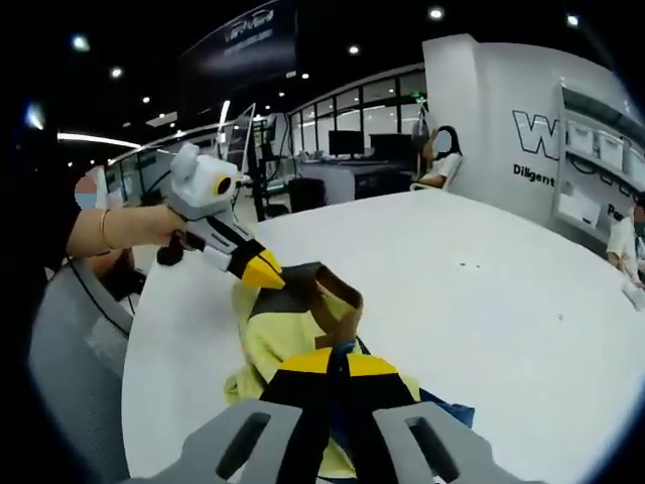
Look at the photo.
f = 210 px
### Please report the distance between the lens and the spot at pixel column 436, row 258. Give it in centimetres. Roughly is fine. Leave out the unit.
38

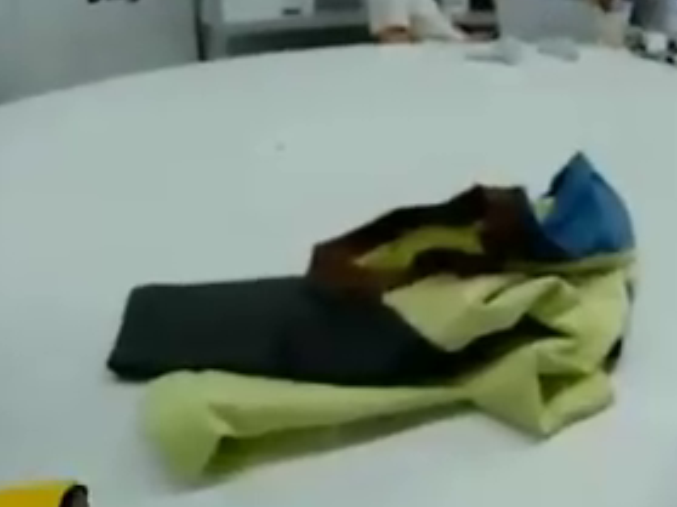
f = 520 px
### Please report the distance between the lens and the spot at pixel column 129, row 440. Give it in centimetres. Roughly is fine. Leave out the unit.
23

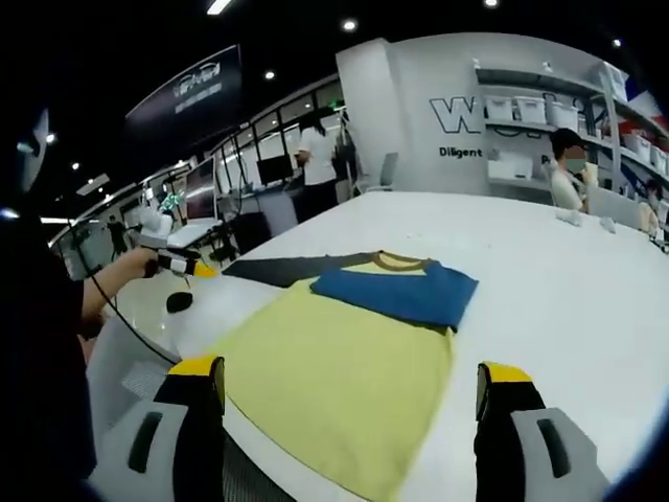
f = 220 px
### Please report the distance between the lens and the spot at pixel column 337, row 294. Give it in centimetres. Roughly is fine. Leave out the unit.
41

